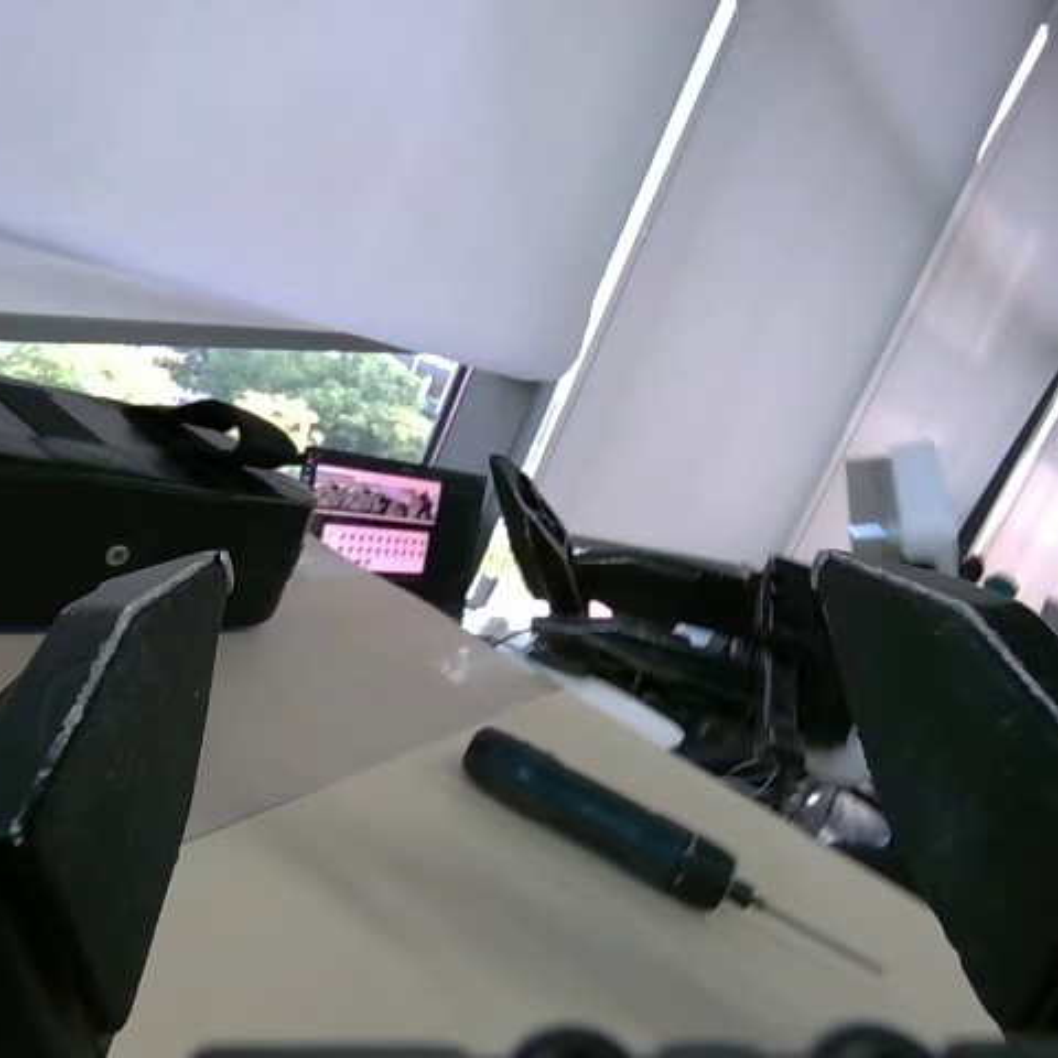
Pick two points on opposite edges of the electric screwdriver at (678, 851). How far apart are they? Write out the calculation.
Real size ≈ 3.8 cm
Edge pixels: (658, 890), (690, 829)
Size in pixels = sqrt((690 - 658)^2 + (890 - 829)^2) = 69 px
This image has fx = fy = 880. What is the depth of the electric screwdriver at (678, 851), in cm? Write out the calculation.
Depth = focal length * real size / size in pixels = 880 * 3.8 / 69 = 48.5 cm
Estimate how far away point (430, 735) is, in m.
0.553
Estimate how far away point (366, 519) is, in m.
1.109
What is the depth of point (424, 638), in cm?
70.2
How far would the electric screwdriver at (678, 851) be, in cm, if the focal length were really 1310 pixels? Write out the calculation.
Depth = focal length * real size / size in pixels = 1310 * 3.8 / 69 = 72.1 cm
